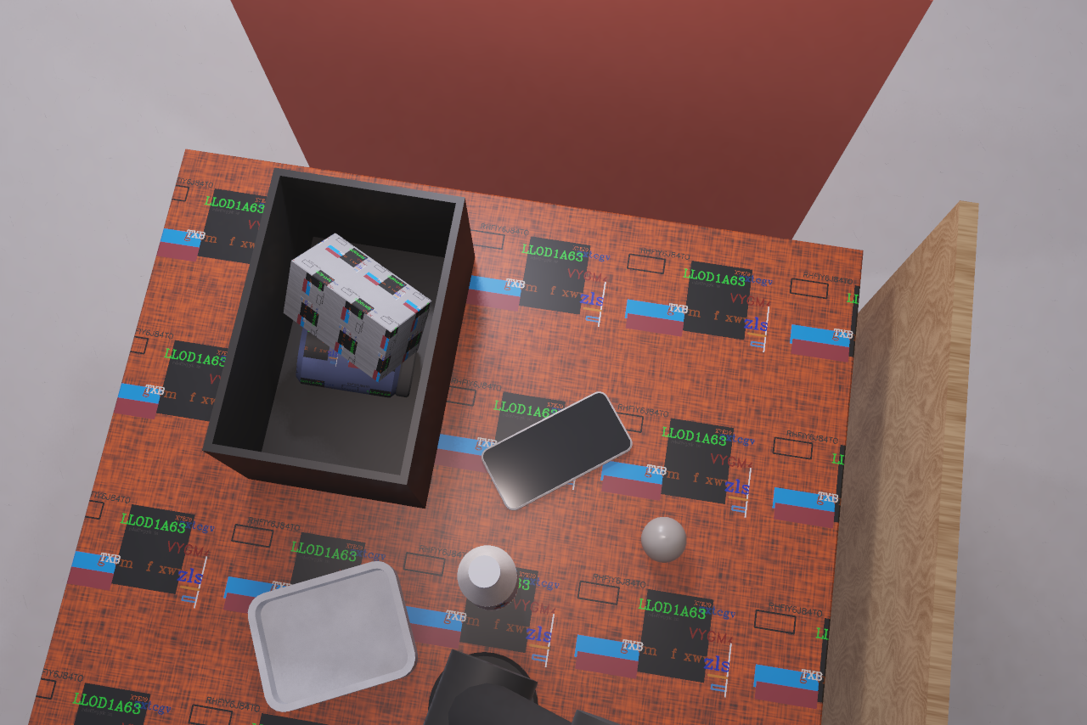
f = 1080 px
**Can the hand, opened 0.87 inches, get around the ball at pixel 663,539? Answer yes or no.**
no

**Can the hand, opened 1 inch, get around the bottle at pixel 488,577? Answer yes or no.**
no

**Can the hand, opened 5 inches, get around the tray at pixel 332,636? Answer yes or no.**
no

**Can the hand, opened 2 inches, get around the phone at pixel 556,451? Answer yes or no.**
no

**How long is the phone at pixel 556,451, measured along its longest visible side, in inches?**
6.2 inches

